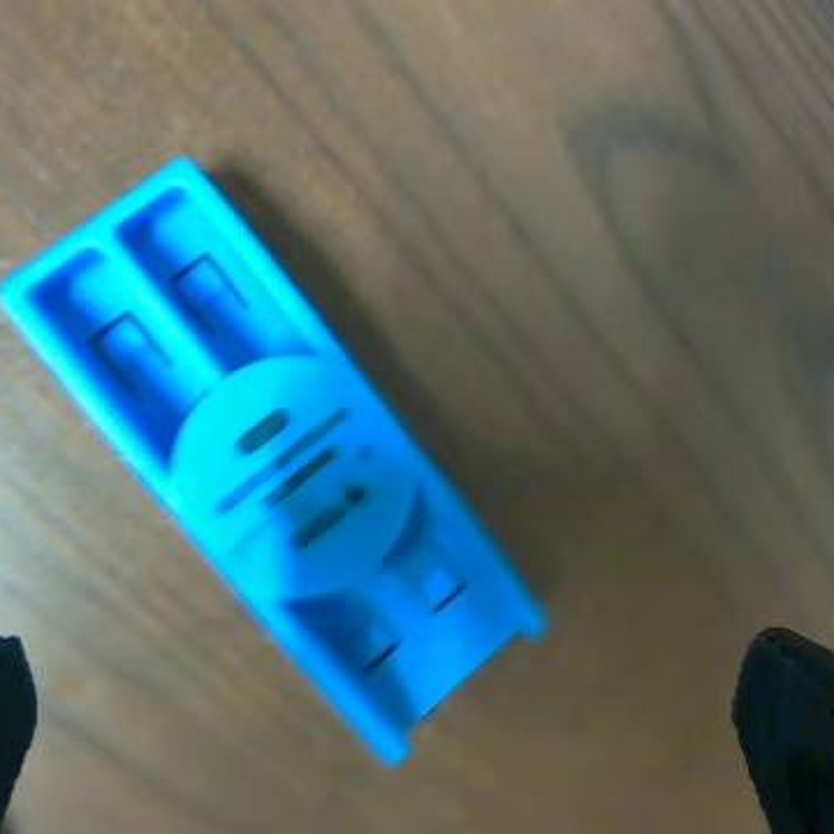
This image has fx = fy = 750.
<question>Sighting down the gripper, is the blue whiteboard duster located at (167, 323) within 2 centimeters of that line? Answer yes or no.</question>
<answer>no</answer>
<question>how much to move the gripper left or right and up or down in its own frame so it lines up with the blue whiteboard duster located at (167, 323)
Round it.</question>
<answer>Move 5 centimeters left and 2 centimeters up.</answer>
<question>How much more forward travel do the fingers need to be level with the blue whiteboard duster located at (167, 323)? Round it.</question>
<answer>Around 8 centimeters forward.</answer>
